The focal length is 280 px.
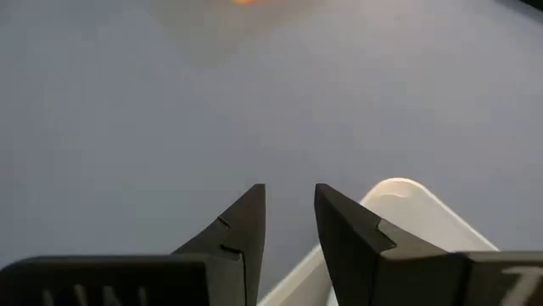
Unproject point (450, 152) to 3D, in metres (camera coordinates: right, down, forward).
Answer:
(0.151, -0.001, 0.229)

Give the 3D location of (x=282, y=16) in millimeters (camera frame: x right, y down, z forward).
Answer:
(14, -157, 317)

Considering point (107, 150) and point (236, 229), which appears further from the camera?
point (107, 150)

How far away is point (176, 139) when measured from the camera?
256mm

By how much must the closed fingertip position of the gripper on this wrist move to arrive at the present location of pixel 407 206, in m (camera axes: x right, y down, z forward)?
(0.094, 0.022, 0.100)

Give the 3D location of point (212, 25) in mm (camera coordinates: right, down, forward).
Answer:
(-66, -149, 320)

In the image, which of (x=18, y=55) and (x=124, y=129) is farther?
(x=18, y=55)

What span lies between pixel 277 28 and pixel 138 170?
0.685 feet

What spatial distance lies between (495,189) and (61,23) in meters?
0.495

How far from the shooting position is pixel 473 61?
0.267m

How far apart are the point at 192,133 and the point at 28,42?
0.262 m

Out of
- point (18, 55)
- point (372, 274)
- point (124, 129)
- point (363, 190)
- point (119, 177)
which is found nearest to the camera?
point (372, 274)

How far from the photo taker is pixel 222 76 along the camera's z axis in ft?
0.932

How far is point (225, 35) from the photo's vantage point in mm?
311

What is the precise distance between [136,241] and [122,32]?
250 millimetres

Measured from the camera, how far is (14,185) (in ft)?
0.816

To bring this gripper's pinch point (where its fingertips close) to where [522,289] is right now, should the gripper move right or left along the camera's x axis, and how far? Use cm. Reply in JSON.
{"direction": "right", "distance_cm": 2.3}

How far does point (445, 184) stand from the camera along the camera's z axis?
0.218 m

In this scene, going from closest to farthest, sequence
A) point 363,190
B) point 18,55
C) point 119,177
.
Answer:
point 363,190 < point 119,177 < point 18,55

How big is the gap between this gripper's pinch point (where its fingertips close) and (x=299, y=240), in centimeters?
11.0

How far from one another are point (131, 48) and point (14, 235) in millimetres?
212

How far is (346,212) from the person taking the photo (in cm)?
8.0

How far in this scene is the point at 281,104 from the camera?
264 millimetres

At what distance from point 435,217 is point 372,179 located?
69mm

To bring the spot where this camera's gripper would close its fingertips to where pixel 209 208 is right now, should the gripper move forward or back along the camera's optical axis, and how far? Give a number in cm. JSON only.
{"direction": "forward", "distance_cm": 11.6}

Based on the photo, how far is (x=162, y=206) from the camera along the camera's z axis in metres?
0.229

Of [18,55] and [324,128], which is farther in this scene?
[18,55]
